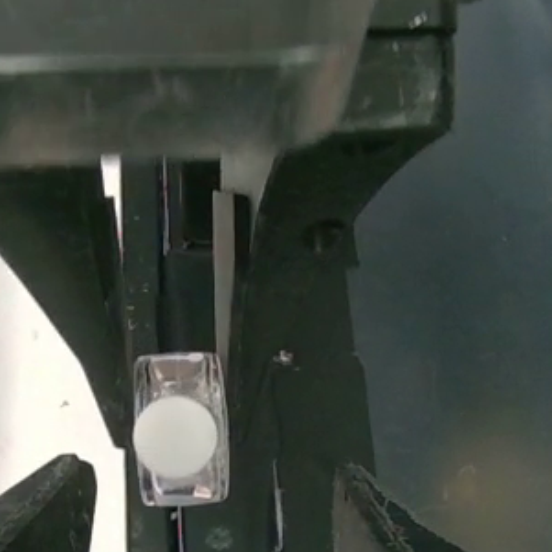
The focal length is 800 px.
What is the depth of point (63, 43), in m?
0.05
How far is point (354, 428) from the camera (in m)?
0.54
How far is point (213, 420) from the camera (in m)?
0.15
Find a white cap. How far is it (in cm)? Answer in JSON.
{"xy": [173, 428], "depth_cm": 14.6}
